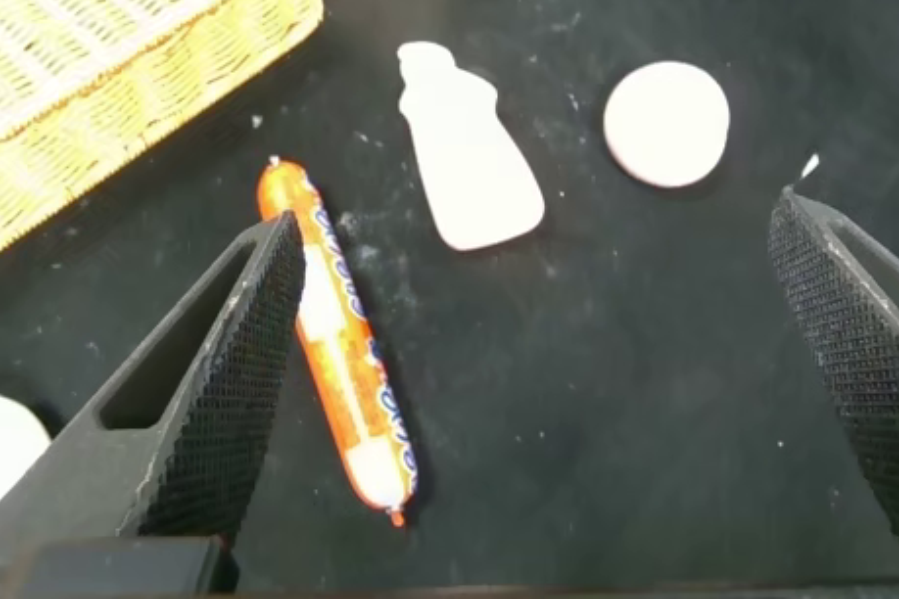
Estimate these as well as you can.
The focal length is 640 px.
- In pixel coordinates where y counts downward from the top row, which of the pale round bun or the orange sausage has the smaller y value?
= the pale round bun
- If this image were a map with north pointing down, which of the orange sausage or the pale round bun would lie further north?
= the orange sausage
- If you're looking at the pale round bun in the image and want to look at the orange sausage next, which way do you shift your gaze, right or left?
= left
- A curtain drawn sideways across the camera's view hides the pale round bun sooner than the orange sausage. Was it drawn from the left or right?
= right
